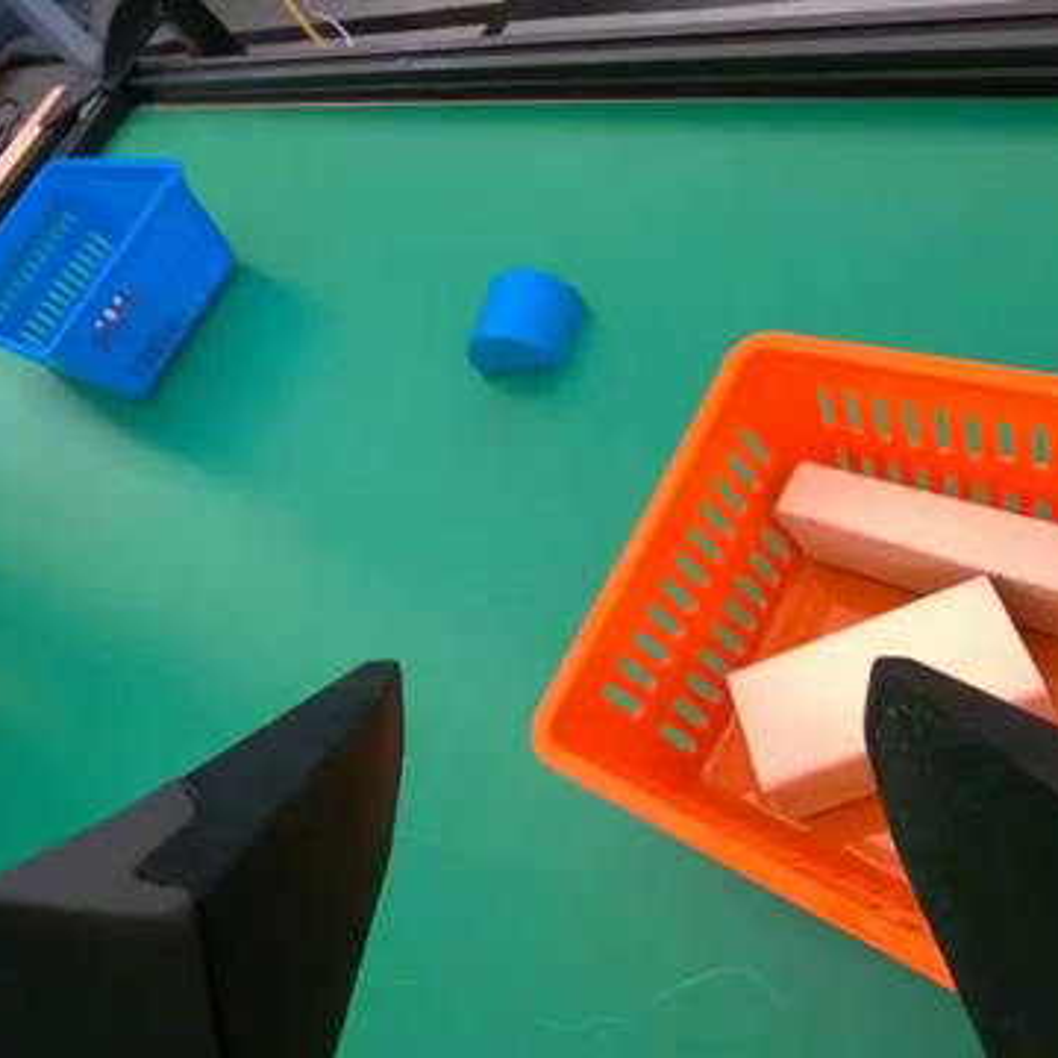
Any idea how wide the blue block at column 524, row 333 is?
3.3 centimetres or so.
